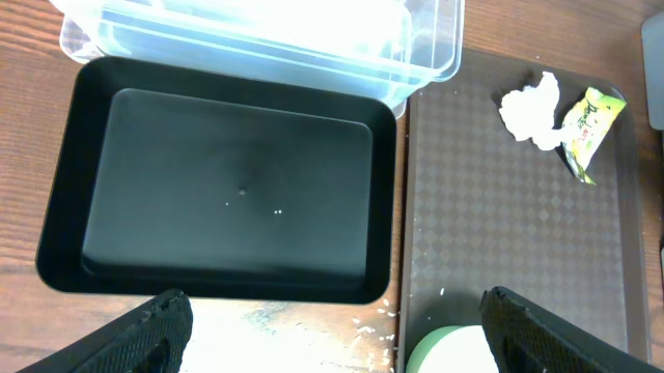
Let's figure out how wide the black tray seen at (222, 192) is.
0.272 m

